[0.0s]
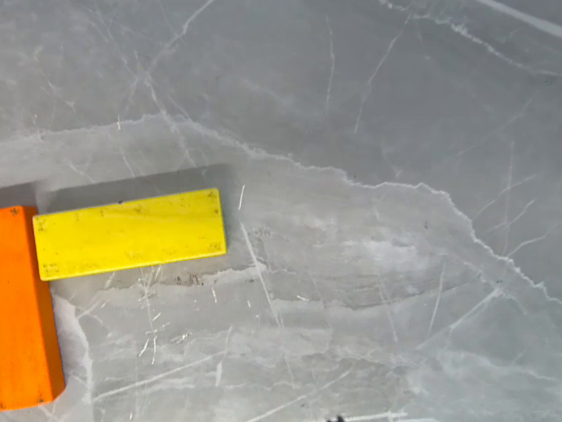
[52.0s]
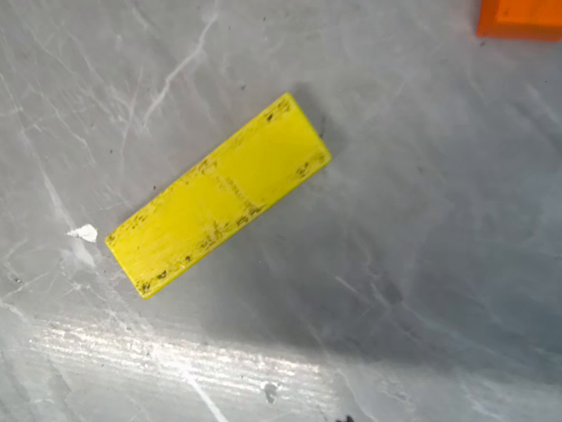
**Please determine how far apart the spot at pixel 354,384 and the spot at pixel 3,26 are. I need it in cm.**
Approx. 20.8 centimetres.

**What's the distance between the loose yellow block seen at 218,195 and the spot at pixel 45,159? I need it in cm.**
Approx. 8.2 centimetres.

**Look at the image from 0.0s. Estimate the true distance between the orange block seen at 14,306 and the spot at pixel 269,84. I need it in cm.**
Approx. 16.0 centimetres.

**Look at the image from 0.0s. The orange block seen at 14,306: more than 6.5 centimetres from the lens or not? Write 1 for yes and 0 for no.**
1

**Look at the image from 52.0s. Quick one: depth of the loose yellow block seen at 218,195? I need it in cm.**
Approx. 14.5 centimetres.

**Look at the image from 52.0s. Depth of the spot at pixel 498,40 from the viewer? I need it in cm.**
Approx. 15.9 centimetres.

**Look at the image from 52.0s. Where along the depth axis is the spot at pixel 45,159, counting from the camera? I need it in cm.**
Approx. 15.4 centimetres.

